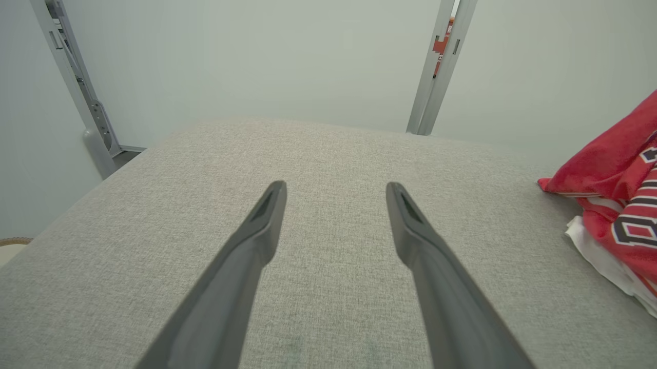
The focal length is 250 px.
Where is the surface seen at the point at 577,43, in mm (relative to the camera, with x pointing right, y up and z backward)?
(605, 323, -571)

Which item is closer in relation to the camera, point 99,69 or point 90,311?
point 90,311

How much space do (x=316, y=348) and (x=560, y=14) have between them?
2.703 feet

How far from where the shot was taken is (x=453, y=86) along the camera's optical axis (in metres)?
0.659

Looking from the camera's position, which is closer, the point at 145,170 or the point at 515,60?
the point at 145,170

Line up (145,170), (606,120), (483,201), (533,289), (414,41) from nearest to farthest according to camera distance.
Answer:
(533,289), (483,201), (145,170), (414,41), (606,120)

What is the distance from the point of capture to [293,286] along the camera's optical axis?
18.7cm

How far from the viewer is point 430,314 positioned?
0.064 m

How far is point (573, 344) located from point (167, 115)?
3.167ft

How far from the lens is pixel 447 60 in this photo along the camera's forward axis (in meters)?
0.627

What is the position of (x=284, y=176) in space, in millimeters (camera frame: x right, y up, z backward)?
(-50, 0, -292)

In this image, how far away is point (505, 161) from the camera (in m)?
0.367

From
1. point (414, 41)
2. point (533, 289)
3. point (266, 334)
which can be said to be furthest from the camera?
point (414, 41)

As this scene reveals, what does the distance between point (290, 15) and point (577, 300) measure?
703mm

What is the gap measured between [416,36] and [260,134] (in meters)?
0.474

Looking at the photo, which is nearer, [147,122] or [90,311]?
[90,311]

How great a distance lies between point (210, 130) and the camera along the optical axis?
39.1cm

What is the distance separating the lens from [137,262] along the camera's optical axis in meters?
0.195

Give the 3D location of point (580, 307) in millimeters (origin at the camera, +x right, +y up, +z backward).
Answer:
(200, -105, -185)

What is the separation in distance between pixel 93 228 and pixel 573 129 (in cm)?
105.3

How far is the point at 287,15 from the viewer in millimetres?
599

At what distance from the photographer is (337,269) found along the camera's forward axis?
199 mm

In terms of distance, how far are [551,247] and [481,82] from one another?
0.555m
